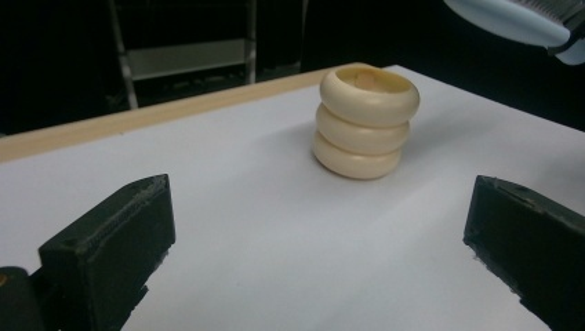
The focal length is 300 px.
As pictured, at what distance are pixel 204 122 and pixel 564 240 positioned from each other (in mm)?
386

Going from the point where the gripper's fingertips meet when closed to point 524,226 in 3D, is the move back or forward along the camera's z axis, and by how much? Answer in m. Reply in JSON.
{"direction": "back", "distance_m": 0.042}

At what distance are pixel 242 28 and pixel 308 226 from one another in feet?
6.119

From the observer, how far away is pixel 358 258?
0.248 meters

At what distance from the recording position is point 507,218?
7.6 centimetres

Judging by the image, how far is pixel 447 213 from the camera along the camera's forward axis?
0.304 metres

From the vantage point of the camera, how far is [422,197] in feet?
1.048

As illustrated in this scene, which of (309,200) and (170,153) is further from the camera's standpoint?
(170,153)

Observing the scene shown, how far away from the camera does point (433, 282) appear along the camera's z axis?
9.33 inches

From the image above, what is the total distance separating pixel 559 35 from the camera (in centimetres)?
21.4

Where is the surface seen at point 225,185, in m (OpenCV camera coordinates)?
(-0.068, 0.020, 0.304)

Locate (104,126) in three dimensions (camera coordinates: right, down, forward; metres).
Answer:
(-0.255, -0.053, 0.402)

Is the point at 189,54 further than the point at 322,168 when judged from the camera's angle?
Yes

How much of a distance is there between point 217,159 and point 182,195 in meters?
0.066

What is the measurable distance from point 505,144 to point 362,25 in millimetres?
1137

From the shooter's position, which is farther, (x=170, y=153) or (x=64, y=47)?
(x=64, y=47)

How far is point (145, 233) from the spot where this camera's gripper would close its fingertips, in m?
0.062

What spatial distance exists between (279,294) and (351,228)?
9.3 centimetres

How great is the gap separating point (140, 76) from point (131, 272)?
5.678 ft

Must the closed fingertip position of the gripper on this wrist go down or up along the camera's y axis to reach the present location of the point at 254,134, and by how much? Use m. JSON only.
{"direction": "up", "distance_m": 0.048}

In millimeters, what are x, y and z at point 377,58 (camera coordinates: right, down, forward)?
(388, -490, 1367)

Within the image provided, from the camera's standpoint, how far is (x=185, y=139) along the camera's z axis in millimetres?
361

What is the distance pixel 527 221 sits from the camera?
71 millimetres

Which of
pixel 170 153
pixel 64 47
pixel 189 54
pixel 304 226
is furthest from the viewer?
pixel 189 54

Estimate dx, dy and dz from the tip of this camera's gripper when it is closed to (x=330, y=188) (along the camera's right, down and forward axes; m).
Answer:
(0.030, 0.016, 0.202)

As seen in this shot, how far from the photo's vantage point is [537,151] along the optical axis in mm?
428

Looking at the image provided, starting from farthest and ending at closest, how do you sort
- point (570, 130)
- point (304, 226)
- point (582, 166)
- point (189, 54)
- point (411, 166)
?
1. point (189, 54)
2. point (570, 130)
3. point (582, 166)
4. point (411, 166)
5. point (304, 226)
